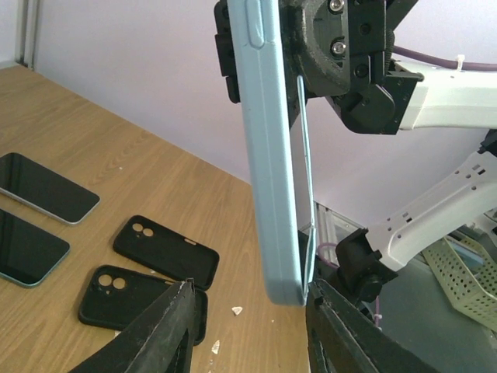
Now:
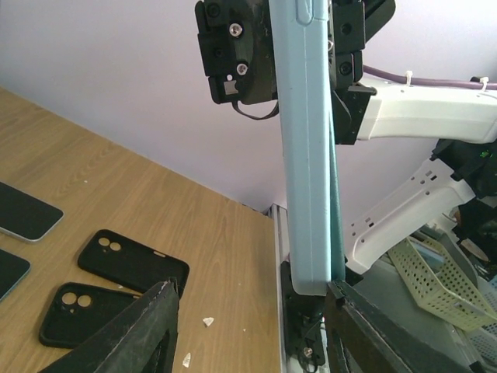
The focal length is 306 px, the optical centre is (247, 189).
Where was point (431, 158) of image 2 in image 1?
[479, 151]
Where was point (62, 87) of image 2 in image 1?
[99, 76]
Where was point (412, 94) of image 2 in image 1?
[463, 80]
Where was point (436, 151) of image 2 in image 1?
[485, 143]
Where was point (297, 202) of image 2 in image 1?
moved
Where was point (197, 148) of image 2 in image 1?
[228, 138]
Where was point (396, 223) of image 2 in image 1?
[437, 219]
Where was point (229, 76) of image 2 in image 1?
moved
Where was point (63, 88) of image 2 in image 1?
[100, 77]
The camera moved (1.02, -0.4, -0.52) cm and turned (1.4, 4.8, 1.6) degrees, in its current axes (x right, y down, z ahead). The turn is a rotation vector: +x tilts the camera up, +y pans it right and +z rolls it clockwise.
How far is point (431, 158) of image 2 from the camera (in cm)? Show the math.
In image 1: (479, 151)
Lens distortion: small
Without the rotation = (479, 151) rotated by (-1.4, -4.8, -1.6) degrees = (439, 155)
Shift in x = 439 - 431 = 8 px, too small to triangulate
Depth: about 42.6 cm
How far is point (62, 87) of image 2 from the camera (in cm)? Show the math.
In image 1: (99, 76)
Lens distortion: small
Without the rotation = (99, 76) rotated by (-1.4, -4.8, -1.6) degrees = (64, 84)
Shift in y = 84 - 87 = -3 px, too small to triangulate
Depth: about 66.9 cm
